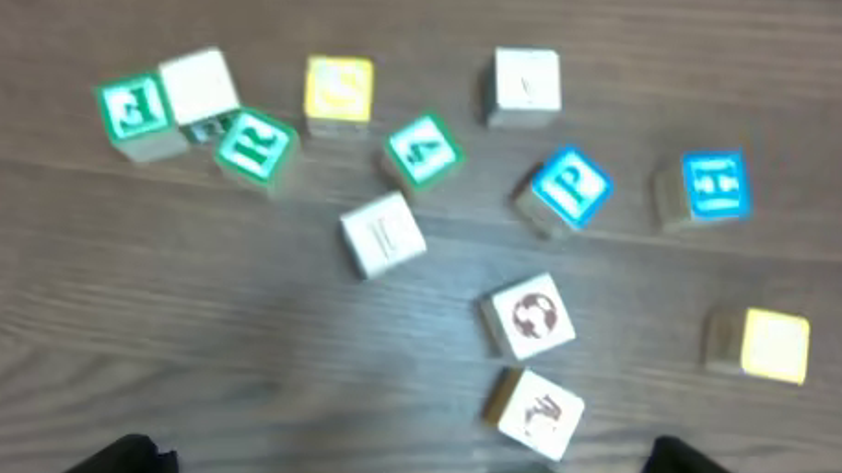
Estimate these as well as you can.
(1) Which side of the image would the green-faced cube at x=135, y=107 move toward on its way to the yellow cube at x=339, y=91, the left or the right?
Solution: right
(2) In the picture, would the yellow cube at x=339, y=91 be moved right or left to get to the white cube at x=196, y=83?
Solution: left
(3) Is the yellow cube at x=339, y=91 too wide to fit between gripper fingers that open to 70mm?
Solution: no
